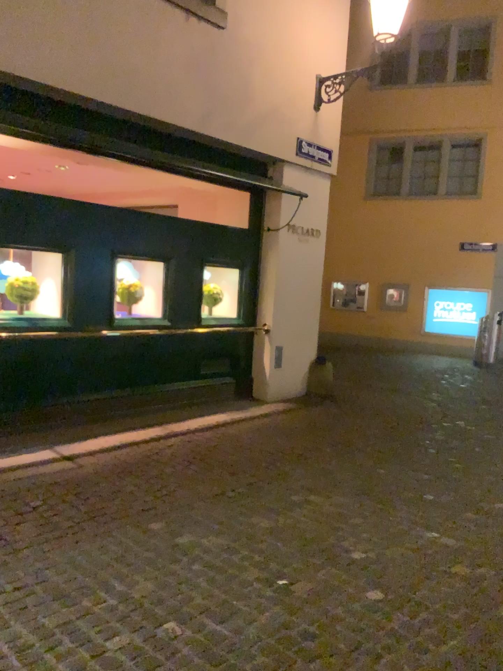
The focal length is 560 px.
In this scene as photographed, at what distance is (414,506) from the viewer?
157 inches

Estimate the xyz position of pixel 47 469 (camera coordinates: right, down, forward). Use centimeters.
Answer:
(-156, 108, 432)

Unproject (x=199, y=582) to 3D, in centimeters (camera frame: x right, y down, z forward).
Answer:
(-26, 129, 287)

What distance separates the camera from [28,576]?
9.39 feet

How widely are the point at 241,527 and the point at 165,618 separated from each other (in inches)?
42.0

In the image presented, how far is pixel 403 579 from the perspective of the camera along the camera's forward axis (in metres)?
2.98

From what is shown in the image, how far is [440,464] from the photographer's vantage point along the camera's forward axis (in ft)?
16.2

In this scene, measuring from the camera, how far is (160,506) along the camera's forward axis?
3.82m

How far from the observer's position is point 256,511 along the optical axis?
3812 mm

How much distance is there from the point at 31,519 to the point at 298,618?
6.08 feet

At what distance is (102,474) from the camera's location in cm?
432

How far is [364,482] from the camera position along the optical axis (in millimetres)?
4449

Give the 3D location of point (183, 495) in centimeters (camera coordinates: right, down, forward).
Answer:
(-48, 120, 403)

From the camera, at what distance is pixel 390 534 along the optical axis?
352cm
